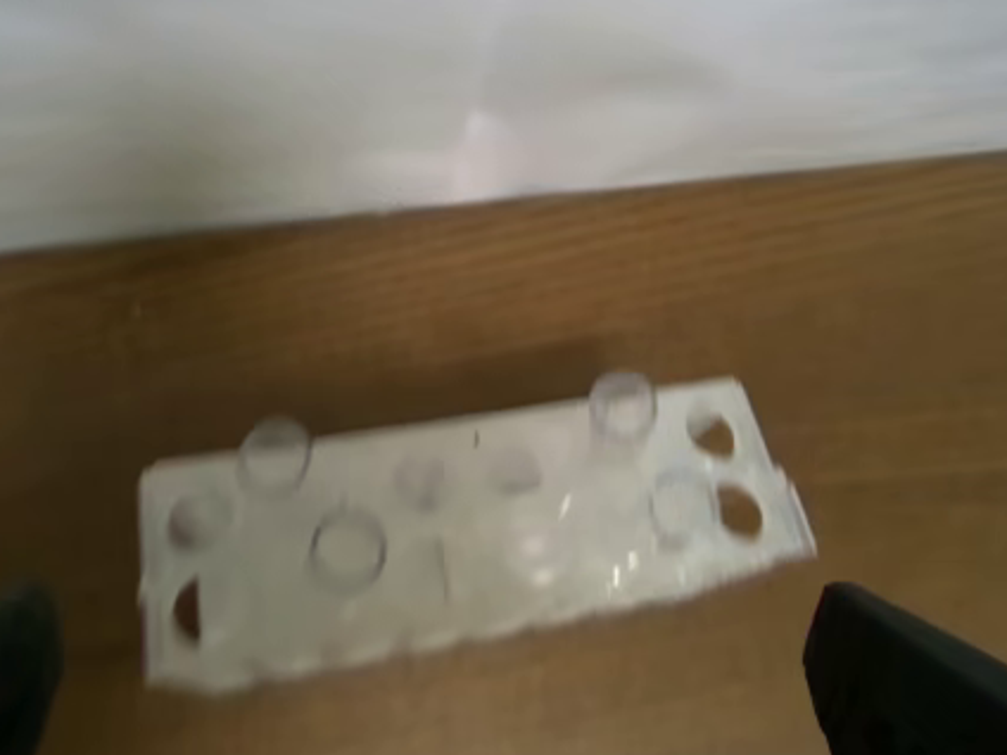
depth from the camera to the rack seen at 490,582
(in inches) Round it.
about 8 inches

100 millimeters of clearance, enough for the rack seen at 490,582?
yes

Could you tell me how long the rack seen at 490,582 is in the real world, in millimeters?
about 182 millimeters

